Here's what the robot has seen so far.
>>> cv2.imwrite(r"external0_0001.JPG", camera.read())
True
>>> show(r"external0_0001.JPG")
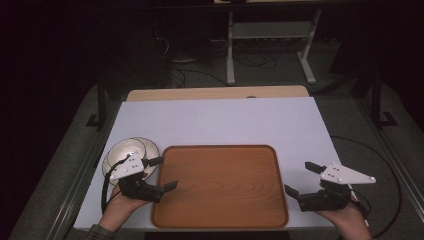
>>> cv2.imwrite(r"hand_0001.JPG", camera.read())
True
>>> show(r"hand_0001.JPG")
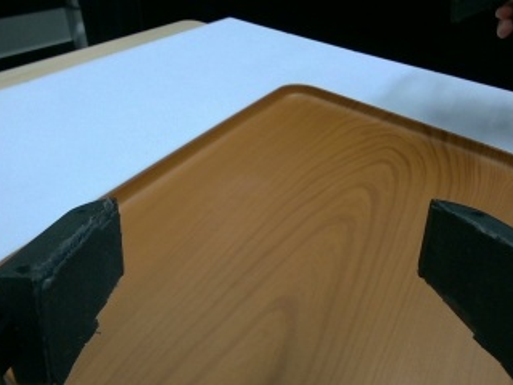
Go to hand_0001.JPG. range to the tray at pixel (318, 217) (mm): 262
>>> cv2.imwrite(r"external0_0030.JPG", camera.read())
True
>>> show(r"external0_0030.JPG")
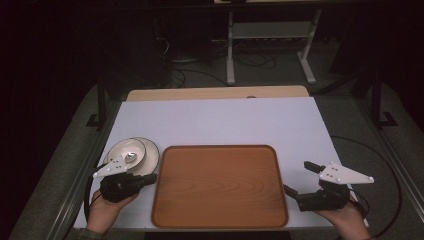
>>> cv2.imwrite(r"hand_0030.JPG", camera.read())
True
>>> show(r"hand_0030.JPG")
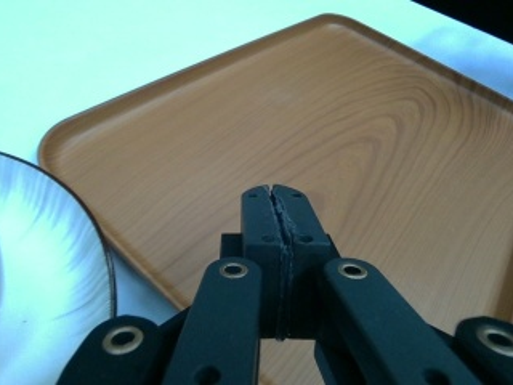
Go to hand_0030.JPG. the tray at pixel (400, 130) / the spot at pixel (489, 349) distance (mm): 271
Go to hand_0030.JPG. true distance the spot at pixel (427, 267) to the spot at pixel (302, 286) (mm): 161
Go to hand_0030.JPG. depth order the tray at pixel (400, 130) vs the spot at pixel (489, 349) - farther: tray at pixel (400, 130)
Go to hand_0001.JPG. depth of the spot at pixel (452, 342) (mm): 197
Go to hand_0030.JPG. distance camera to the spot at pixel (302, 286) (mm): 83
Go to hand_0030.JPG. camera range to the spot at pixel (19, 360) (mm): 133
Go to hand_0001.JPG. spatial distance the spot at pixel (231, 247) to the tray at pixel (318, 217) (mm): 72
